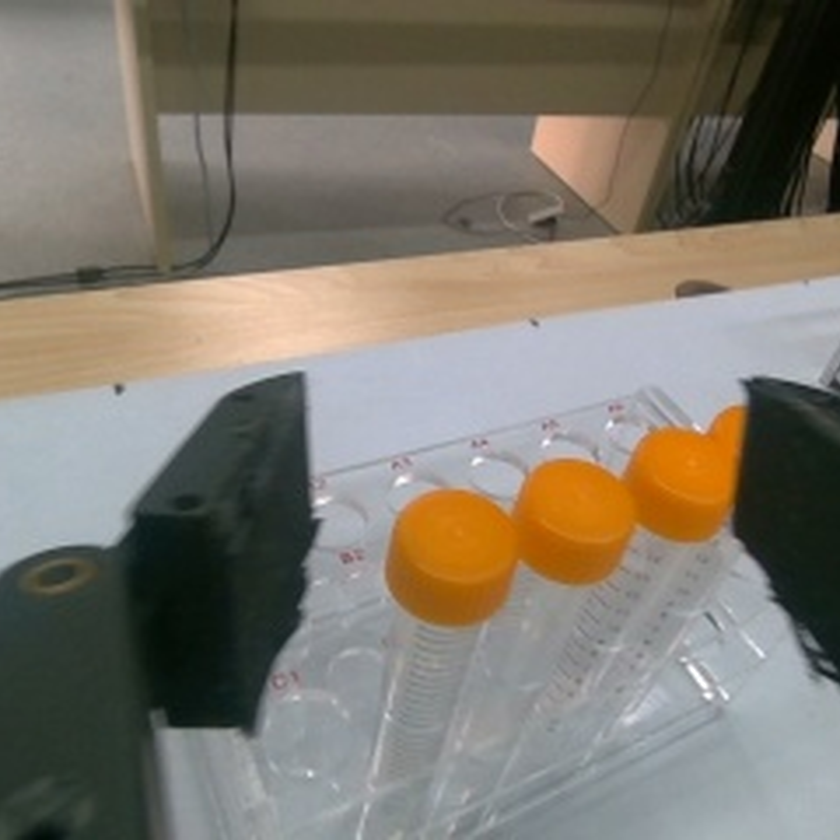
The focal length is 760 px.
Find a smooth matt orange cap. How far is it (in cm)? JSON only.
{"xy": [680, 467], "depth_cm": 14.2}
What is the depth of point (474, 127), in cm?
239.7
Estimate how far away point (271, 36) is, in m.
1.30
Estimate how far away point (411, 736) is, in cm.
15.0
